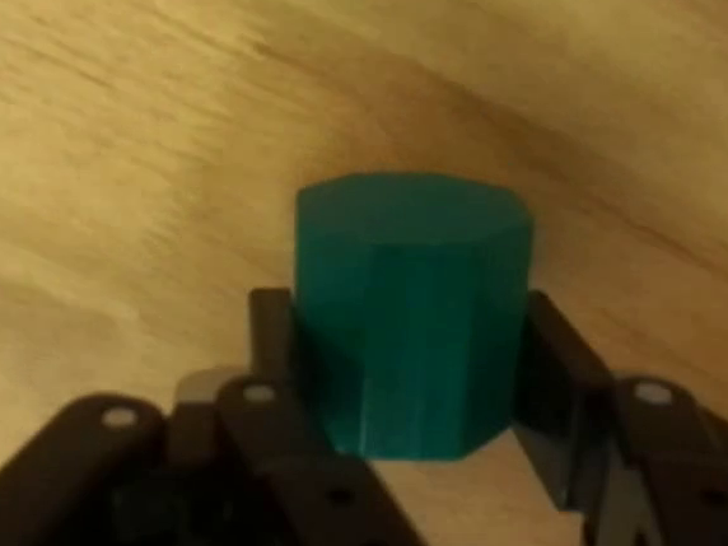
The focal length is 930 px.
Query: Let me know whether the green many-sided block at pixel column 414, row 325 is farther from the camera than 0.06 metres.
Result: yep
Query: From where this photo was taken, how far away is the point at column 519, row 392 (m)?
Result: Roughly 0.163 metres from the viewpoint.
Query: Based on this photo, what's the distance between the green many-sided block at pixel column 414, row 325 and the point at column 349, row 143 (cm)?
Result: Best guess: 5.3 centimetres.
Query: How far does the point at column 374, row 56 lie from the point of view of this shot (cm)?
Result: 17.9 centimetres.
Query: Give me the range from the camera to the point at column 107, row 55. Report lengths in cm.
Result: Maybe 17.7 centimetres.
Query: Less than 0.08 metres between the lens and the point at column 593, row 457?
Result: nope
